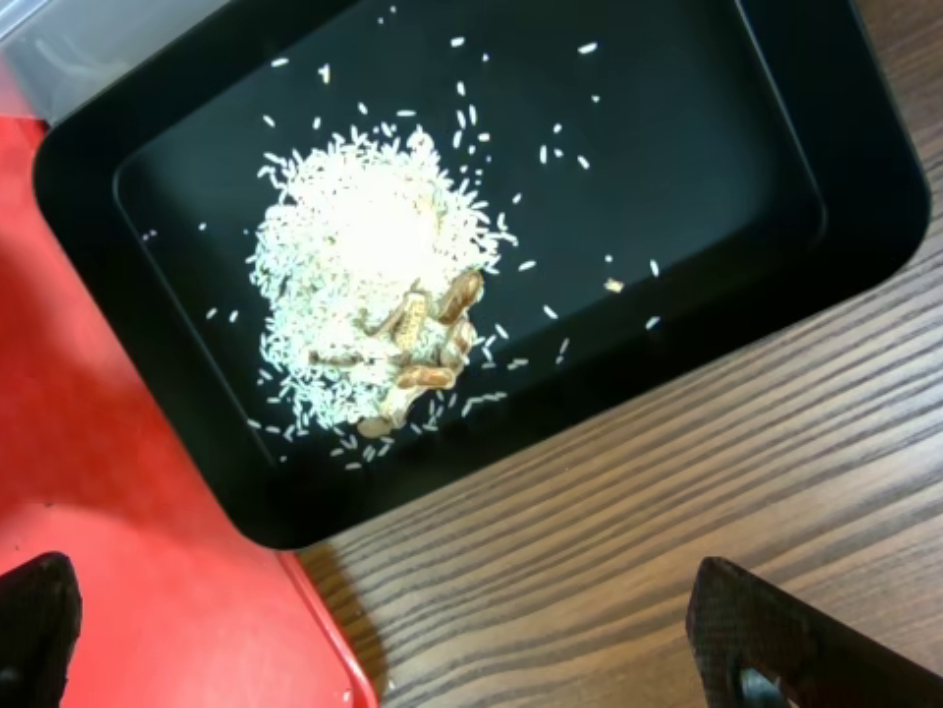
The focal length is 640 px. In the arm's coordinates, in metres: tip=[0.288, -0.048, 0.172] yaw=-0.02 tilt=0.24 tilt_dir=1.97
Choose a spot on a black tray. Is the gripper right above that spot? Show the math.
Black tray: at (753, 185)
Spot straight below the gripper: (428, 351)
Offset right in the image ≈ 0.122 m
Offset up in the image ≈ 0.067 m
Image right, in the arm's axes = (cos(yaw), sin(yaw)) = (cos(-0.02), sin(-0.02)) = (1.000, -0.020)
Image up, in the arm's axes = (-sin(yaw), cos(yaw)) = (0.020, 1.000)
Move = offset right × image right + offset up × image up = 0.122 × (1.000, -0.020) + 0.067 × (0.020, 1.000) = (0.123, 0.065) m
Target = tip + move = (0.288, -0.048) + (0.123, 0.065) = (0.411, 0.017) m
Distance to move = √(0.123² + 0.065²) = 0.139 m
Lined up (within 0.02 m)? 0.139 ≥ 0.02, so no
